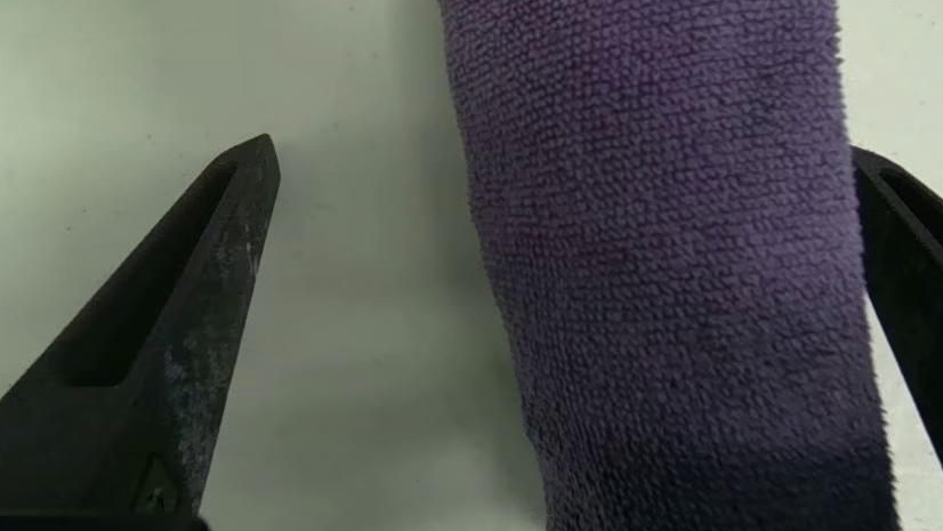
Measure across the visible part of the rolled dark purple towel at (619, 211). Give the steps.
True size: about 5.2 cm
Edges: (476, 228), (854, 184)
Apparent size = sqrt((854 - 476)^2 + (228 - 184)^2) = 381 px
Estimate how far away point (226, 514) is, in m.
0.14
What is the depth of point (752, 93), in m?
0.09
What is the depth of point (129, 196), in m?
0.14
